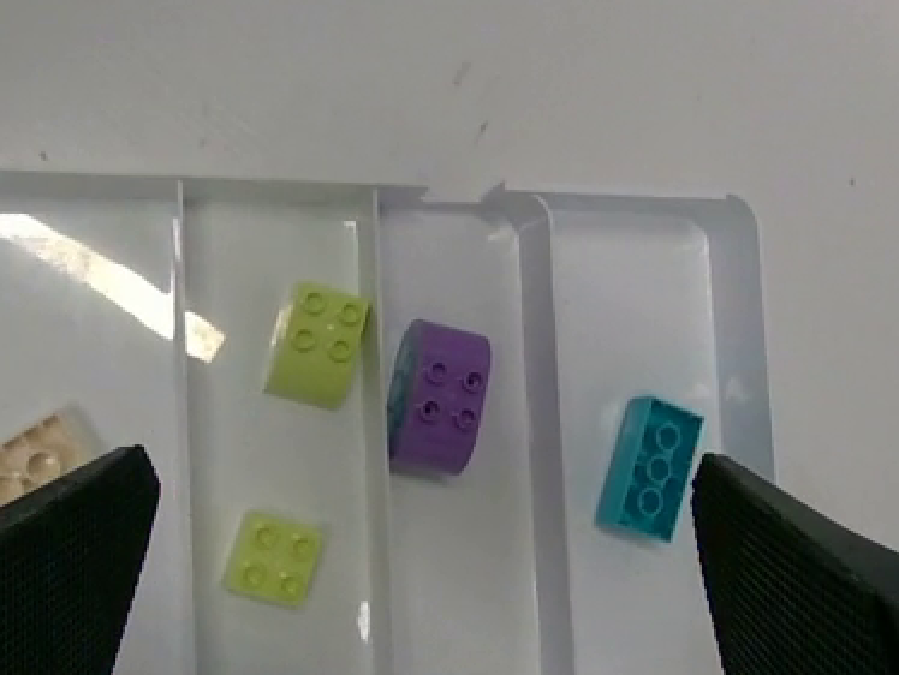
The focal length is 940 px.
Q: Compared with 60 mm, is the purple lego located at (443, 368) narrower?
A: Yes.
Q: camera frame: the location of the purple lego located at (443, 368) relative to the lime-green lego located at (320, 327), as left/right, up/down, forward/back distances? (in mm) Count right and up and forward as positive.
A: (52, -17, -4)
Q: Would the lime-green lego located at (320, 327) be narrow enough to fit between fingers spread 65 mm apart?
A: Yes.
